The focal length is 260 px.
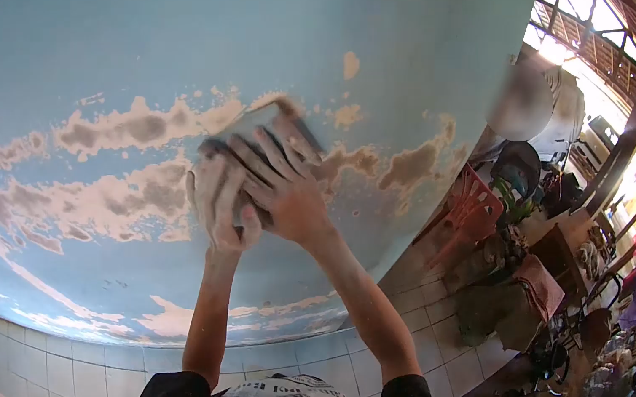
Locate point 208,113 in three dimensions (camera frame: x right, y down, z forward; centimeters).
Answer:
(-11.2, -8.8, 24.1)

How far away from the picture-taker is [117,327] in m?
0.736

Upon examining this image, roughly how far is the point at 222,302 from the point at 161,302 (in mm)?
383

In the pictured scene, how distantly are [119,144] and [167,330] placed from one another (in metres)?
0.899

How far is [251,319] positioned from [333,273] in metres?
0.625

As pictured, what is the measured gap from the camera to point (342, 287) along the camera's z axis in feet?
1.112

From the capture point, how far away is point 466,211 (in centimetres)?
147.3

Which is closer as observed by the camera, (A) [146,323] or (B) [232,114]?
(B) [232,114]

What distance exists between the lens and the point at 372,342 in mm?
340

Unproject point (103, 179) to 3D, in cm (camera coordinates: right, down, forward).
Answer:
(-28.1, -2.4, 25.4)

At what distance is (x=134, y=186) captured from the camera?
0.283m

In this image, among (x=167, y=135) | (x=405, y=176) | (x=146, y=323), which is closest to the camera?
(x=167, y=135)

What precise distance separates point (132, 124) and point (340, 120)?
0.238 m

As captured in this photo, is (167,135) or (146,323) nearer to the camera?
(167,135)

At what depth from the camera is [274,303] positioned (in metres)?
0.736

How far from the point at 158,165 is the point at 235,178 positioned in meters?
0.114

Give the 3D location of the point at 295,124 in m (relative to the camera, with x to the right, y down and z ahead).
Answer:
(-0.024, -0.081, 0.276)

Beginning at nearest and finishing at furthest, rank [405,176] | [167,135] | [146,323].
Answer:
[167,135] < [405,176] < [146,323]

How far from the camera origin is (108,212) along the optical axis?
0.299 metres

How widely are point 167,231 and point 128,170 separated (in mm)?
140

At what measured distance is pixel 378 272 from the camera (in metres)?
0.713

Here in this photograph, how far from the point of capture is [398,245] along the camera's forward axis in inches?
24.37
